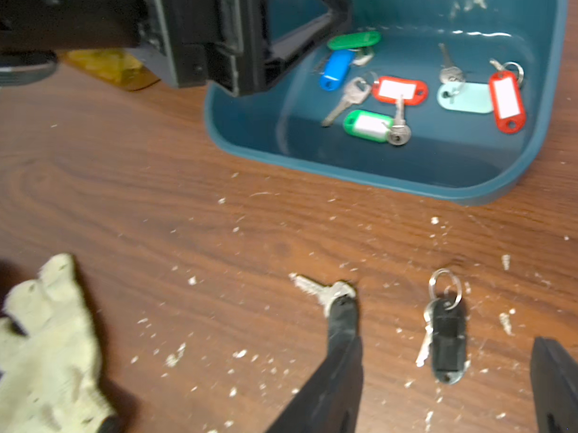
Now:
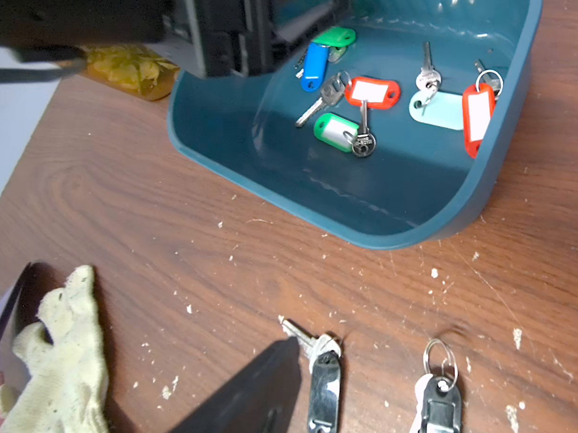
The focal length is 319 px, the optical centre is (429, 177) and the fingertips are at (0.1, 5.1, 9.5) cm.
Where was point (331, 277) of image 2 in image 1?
[341, 234]
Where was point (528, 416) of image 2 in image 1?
[518, 318]
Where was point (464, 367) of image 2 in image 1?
[464, 290]
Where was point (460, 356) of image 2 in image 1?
[461, 282]
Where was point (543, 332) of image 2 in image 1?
[526, 254]
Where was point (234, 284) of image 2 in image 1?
[241, 252]
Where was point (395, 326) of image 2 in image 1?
[403, 267]
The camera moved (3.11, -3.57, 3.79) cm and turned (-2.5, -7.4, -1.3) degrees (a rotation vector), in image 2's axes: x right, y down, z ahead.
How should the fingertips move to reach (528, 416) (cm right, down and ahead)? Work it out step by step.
Same point in image 1: (518, 318)
Lens distortion: small
Corrected for the turn = (518, 318) rotated by (2.5, 7.4, 1.3) degrees = (559, 310)
Parallax in y = 310 - 416 = -106 px
Pixels from centre = 310 - 177 = 133 px
Depth = (focal length * move down - pixels from centre * move ahead) / parallax = (319 * (-3.57) - 133 * 3.79) / (-106) = (-1138.83 - 504.07) / (-106) = -1642.9 / (-106) = 15.5 cm
Right of the camera ≈ 4.8 cm
Down from the camera ≈ 10.9 cm
From the fingertips = (right, down, depth) - fingertips = (4.8, 10.9, 15.5) - (0.1, 5.1, 9.5) = (4.7, 5.8, 6.0) cm
If I closed now, would that point be between the fingertips? no
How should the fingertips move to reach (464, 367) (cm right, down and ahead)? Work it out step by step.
Same point in image 1: (464, 290)
Lens distortion: small
Corrected for the turn = (464, 290) rotated by (2.5, 7.4, 1.3) degrees = (503, 278)
Parallax in y = 278 - 367 = -89 px
Pixels from centre = 278 - 177 = 101 px
Depth = (focal length * move down - pixels from centre * move ahead) / parallax = (319 * (-3.57) - 101 * 3.79) / (-89) = (-1138.83 - 382.79) / (-89) = -1521.62 / (-89) = 17.1 cm
Right of the camera ≈ 1.9 cm
Down from the camera ≈ 9.5 cm
From the fingertips = (right, down, depth) - fingertips = (1.9, 9.5, 17.1) - (0.1, 5.1, 9.5) = (1.8, 4.4, 7.6) cm
If I closed now, would that point be between the fingertips? no
